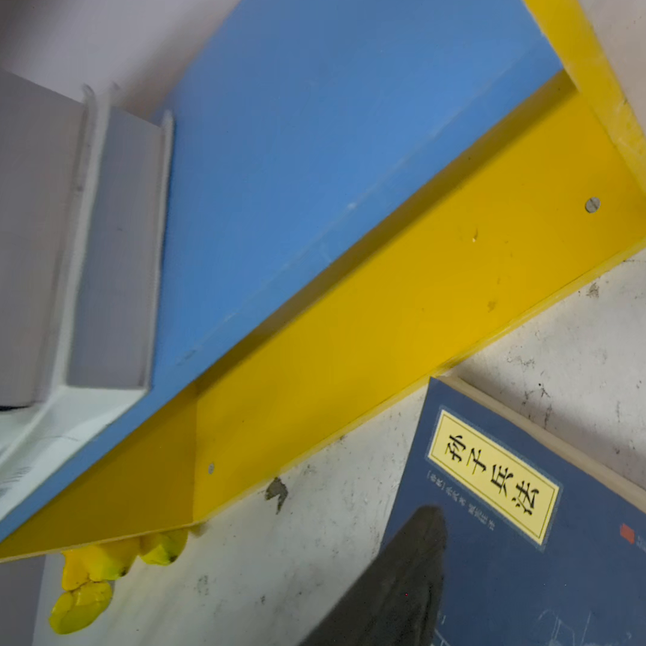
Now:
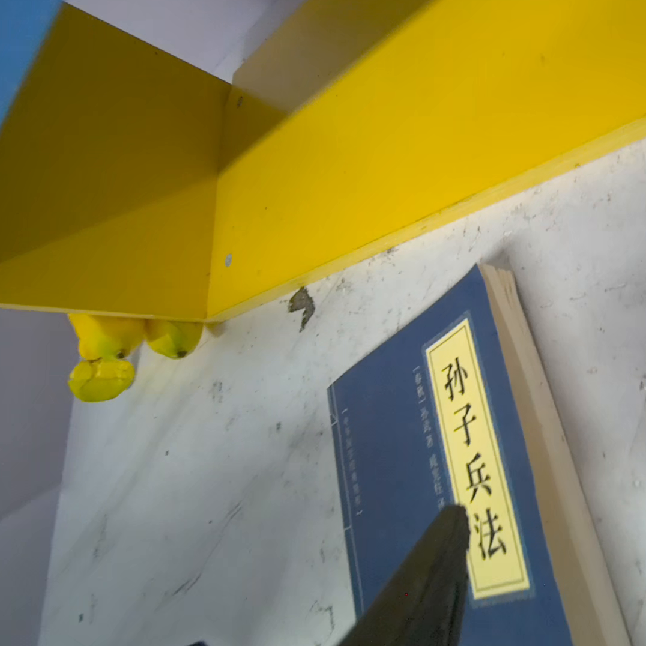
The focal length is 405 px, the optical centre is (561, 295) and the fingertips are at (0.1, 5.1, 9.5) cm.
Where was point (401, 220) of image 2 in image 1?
[353, 414]
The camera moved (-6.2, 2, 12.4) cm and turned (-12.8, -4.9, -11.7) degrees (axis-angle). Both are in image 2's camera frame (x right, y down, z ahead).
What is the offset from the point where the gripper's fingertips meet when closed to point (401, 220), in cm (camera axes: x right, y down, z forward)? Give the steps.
Same point in image 1: (353, 414)
Lens distortion: small, but non-square pixels can throw off triangulation
Depth ≈ 21.1 cm
Right of the camera ≈ -8.3 cm
Down from the camera ≈ -3.6 cm
From the fingertips = (right, down, depth) − fingertips = (-8.3, -3.6, 21.1) − (0.1, 5.1, 9.5) = (-8.4, -8.7, 11.6) cm
Would closing now pinch that exact spot? no
